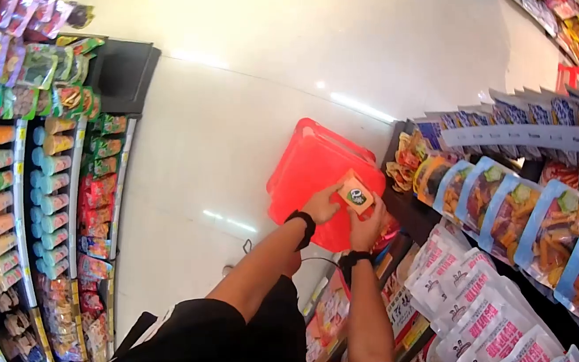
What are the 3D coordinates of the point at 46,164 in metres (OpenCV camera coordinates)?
(-0.983, -0.080, 0.771)

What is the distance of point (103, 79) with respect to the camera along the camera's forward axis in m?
1.10

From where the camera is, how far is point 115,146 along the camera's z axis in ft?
3.77

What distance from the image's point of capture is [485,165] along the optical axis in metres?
0.39

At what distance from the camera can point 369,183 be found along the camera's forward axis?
0.76m

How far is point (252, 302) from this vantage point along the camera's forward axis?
0.34m

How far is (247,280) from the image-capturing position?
0.34m

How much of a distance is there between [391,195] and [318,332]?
0.70 m

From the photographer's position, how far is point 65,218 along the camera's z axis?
36.31 inches

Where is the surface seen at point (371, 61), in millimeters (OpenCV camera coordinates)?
(563, -795, 1635)

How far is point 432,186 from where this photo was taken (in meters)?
0.56

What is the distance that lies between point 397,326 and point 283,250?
528 millimetres

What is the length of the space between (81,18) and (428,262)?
119.2cm

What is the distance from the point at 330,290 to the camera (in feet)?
3.84

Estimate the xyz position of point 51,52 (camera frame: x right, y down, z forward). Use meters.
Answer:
(-0.750, -0.435, 0.543)

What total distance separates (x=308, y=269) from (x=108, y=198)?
1.16 metres

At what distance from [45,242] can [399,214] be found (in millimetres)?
1476
